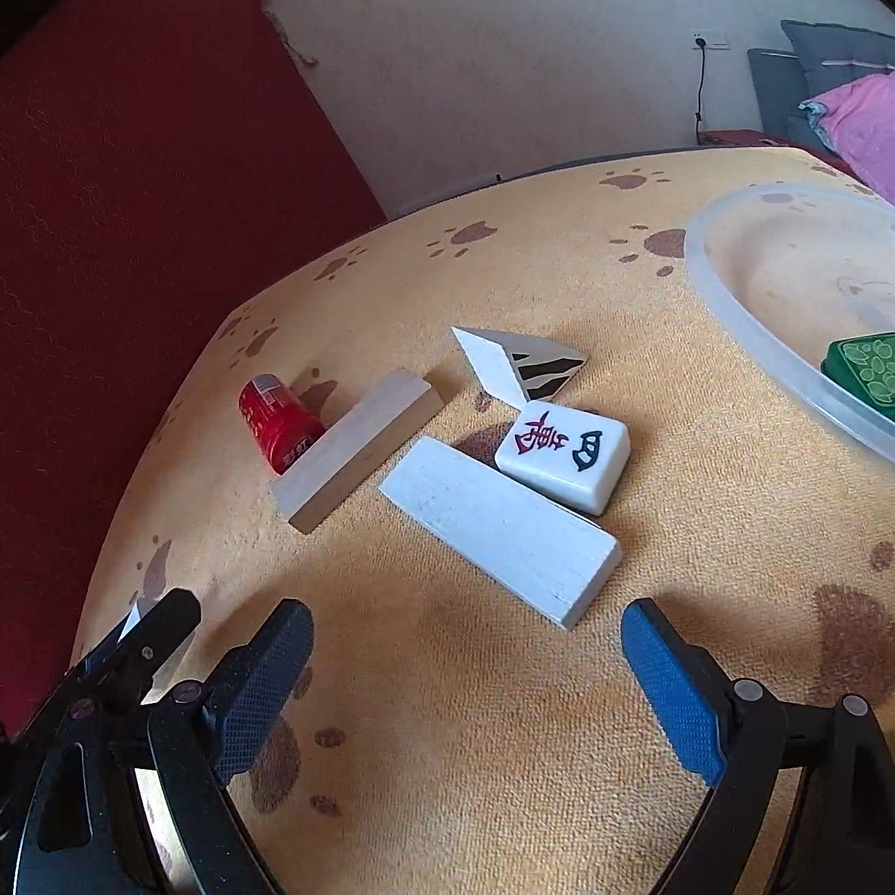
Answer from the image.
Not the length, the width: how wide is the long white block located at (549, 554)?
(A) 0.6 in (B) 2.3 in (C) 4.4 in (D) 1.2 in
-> D
